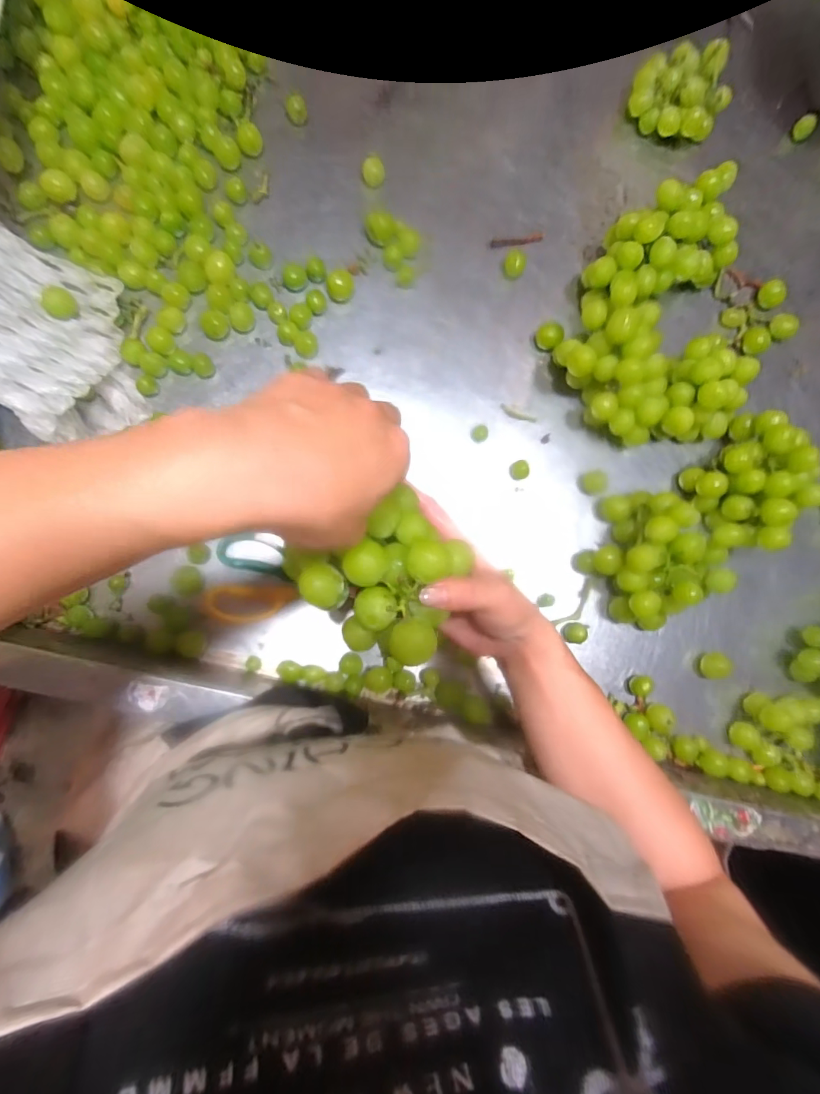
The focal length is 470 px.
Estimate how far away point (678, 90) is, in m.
0.503
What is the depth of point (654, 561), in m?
0.434
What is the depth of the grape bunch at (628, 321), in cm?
49.6
